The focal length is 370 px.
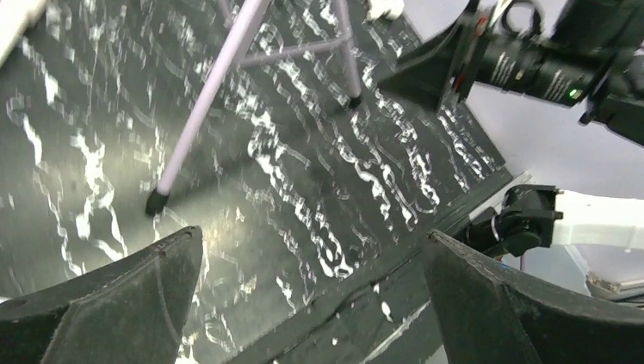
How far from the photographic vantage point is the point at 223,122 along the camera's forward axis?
0.49 m

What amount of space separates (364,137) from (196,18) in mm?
310

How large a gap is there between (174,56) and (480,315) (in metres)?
0.51

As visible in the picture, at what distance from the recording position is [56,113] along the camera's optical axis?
39.1 cm

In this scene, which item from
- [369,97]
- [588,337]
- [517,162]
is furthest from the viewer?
[517,162]

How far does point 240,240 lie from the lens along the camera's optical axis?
43.0cm

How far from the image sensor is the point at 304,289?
0.44 metres

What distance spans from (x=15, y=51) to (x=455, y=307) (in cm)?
50.3

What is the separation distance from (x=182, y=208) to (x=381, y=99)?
0.41 m

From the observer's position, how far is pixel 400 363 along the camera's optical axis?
0.46 metres

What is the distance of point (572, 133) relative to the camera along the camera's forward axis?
2.363 feet

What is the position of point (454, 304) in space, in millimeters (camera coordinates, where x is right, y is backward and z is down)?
(41, -116, 38)

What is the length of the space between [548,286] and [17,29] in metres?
0.52

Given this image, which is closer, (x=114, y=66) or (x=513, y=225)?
(x=114, y=66)

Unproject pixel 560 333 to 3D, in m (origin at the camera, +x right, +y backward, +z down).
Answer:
(0.043, -0.066, 0.027)

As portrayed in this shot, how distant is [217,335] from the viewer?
1.228 feet

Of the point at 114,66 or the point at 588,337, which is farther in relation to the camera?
the point at 114,66

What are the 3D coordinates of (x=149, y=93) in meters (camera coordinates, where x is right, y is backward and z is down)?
(-0.212, -0.455, -0.109)

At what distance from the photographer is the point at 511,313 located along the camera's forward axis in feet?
0.27

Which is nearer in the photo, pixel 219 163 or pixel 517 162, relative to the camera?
pixel 219 163

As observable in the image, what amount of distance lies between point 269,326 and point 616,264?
72.9cm

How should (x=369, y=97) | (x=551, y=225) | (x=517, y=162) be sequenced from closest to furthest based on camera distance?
1. (x=551, y=225)
2. (x=369, y=97)
3. (x=517, y=162)

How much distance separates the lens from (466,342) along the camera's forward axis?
107 mm
